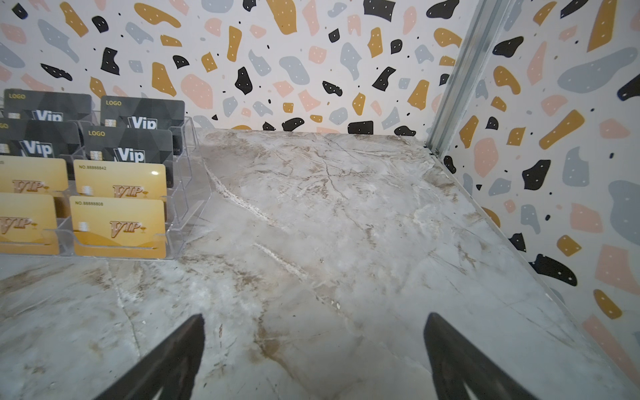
If you measured from the camera, would the surface at 233,379 or the surface at 349,78 be closer?
Answer: surface at 233,379
How far from the camera would you say the surface at 84,338 is? Report lengths in centimeters. Round it. Leave out the unit.
Answer: 17
How far are the surface at 84,338 and the surface at 337,291 from each other? Report lengths in centimeters. Round it. Leave out the unit.
Answer: 20
Estimate, in the real 3D scene, the distance from the surface at 349,78 to the surface at 285,246. Report lengths in centimeters. Round it. Leave out the unit.
Answer: 34
Tell me whether the surface at 337,291 is closer to the camera than the surface at 285,246.
Answer: Yes
From where the camera is, is the surface at 511,160 the more distant one compared to the surface at 434,161?
Answer: No
What is the direct line distance between the surface at 233,379 and the surface at 434,161? Report lengths in centimeters. Round it. Leave out the unit.
Answer: 41
